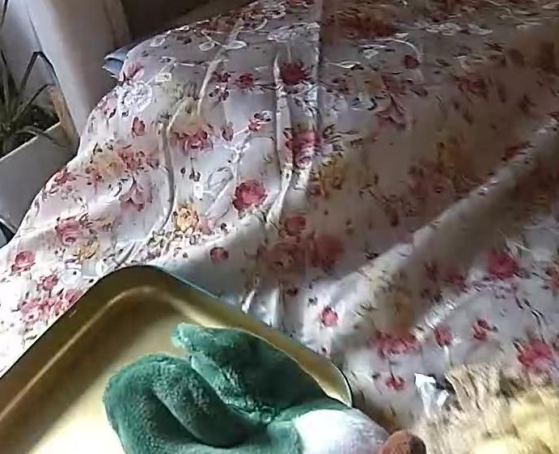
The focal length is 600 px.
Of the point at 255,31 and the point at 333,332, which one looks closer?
the point at 333,332

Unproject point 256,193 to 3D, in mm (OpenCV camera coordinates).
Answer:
(-16, -24, 432)

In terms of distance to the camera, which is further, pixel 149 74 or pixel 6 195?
pixel 6 195

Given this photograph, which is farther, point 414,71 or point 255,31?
point 255,31

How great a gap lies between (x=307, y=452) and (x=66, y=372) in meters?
0.333

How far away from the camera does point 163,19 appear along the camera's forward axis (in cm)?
60.1

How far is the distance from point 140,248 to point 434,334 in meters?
0.241

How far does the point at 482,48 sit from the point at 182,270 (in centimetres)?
29.8

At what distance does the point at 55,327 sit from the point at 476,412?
0.278 metres

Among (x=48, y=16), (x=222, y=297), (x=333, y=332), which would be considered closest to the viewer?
(x=333, y=332)

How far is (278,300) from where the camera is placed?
0.410 meters

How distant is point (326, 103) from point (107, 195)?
0.203m

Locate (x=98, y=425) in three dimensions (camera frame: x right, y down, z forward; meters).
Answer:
(-0.119, 0.126, 0.365)

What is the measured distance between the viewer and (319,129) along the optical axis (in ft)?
1.369

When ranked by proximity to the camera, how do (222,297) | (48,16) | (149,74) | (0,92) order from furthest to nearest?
(0,92) → (48,16) → (149,74) → (222,297)

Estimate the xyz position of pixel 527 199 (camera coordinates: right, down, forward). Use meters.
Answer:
(0.188, -0.026, 0.434)

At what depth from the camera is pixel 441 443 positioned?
0.306 m

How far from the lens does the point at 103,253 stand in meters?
0.488

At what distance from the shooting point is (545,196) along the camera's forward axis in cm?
43.3

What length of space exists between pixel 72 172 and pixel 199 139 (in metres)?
0.129

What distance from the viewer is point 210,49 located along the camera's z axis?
0.486 meters

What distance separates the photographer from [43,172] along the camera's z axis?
68.9 centimetres

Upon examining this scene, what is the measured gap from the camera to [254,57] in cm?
46.4
